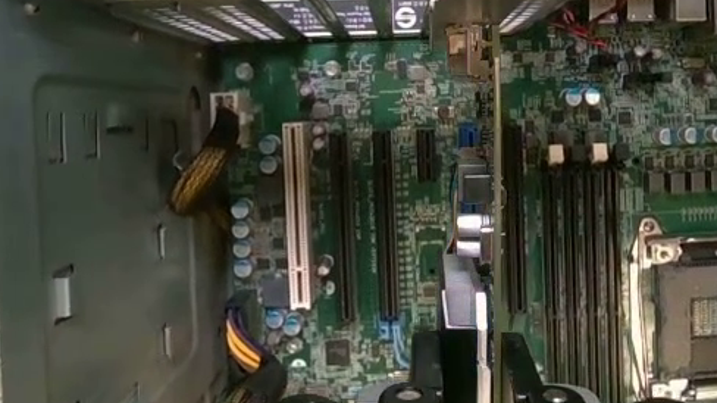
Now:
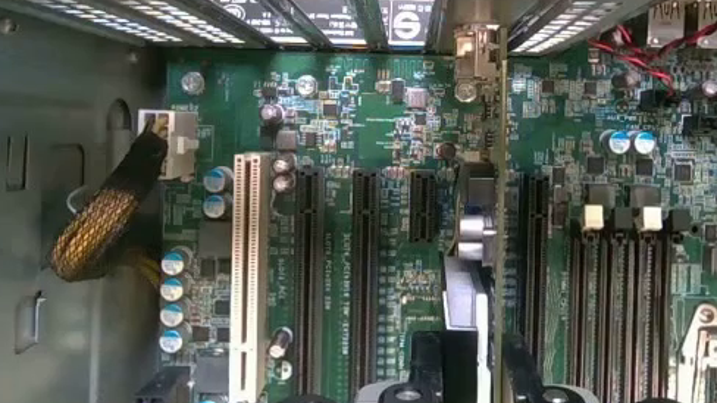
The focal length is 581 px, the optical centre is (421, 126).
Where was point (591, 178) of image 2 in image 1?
[555, 127]
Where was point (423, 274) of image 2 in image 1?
[431, 208]
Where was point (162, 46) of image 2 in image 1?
[219, 45]
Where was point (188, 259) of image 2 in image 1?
[250, 207]
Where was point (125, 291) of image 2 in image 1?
[205, 233]
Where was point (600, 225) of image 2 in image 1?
[561, 160]
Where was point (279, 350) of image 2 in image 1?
[325, 270]
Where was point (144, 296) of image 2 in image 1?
[217, 237]
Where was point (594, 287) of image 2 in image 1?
[561, 210]
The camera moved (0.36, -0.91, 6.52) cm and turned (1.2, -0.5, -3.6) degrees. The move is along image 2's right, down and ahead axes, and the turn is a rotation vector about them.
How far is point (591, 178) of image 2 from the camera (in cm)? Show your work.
Match in image 1: (555, 127)
Lens distortion: small
Without the rotation = (555, 127) rotated by (-1.2, 0.5, 3.6) degrees = (560, 148)
Shift in x = 560 - 591 = -31 px
Pixels from centre = 560 - 421 = 139 px
Depth = (focal length * move right - pixels from centre * move ahead) / shift = (581 * 0.36 - 139 * 6.52) / (-31) = (209.16 - 906.28) / (-31) = -697.12 / (-31) = 22.5 cm
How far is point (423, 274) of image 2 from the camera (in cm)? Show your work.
Match in image 1: (431, 208)
Lens distortion: small
Without the rotation = (431, 208) rotated by (-1.2, 0.5, 3.6) degrees = (431, 221)
Shift in y = 221 - 274 = -53 px
Pixels from centre = 221 - 126 = 95 px
Depth = (focal length * move down - pixels from centre * move ahead) / shift = (581 * (-0.91) - 95 * 6.52) / (-53) = (-528.71 - 619.4) / (-53) = -1148.11 / (-53) = 21.7 cm
